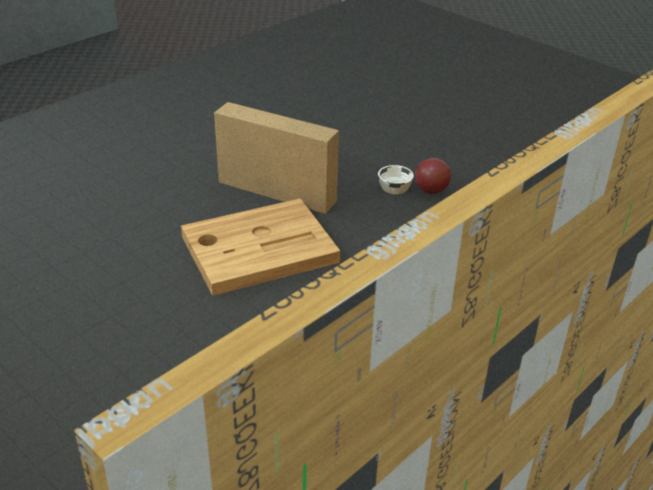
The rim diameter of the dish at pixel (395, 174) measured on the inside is 5 centimetres.
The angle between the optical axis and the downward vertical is 53°.
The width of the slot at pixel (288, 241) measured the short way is 2 centimetres.
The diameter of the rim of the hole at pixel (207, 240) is 3 centimetres.
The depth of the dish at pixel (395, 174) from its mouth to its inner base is 2 centimetres.
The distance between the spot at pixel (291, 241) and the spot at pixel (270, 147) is 16 centimetres.
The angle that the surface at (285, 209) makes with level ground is 0°.
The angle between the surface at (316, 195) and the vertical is 0°.
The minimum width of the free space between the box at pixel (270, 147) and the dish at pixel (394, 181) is 8 centimetres.
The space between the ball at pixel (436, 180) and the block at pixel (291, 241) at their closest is 19 centimetres.
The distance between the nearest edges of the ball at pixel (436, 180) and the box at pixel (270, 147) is 13 centimetres.
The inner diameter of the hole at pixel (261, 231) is 3 centimetres.
